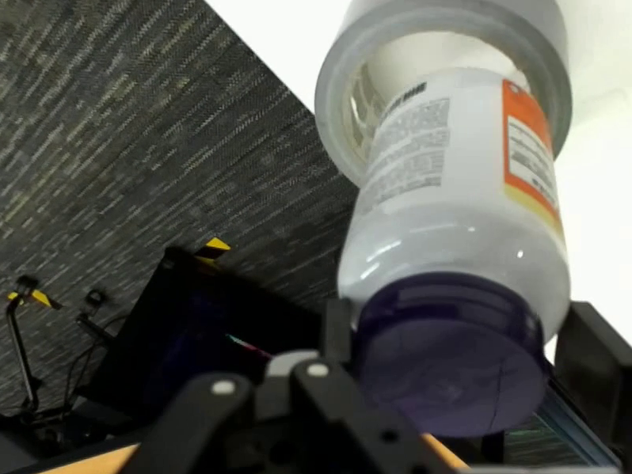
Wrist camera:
Operator: Which side of centre, left or right, is the only one the white bottle located at x=453, y=265 is absent from?
(A) left
(B) right
Robot: A
Operator: Would swinging the camera left bring the grey masking tape closer to the middle of the image?
(A) yes
(B) no
Robot: B
Operator: If a horizontal line sweeps down the photo from its top edge, which would it touch first, the grey masking tape or the purple cap located at x=450, y=362?
(A) the purple cap
(B) the grey masking tape
Robot: B
